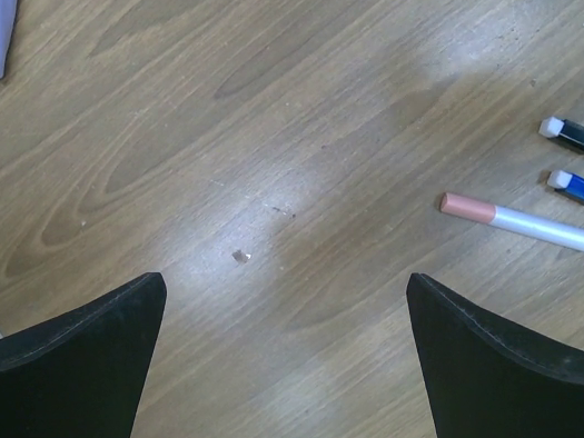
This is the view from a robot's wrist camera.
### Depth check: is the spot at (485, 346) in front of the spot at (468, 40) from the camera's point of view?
Yes.

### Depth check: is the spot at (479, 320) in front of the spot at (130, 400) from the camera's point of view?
Yes.

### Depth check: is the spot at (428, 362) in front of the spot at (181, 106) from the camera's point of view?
Yes.

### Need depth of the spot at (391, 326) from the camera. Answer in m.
0.278

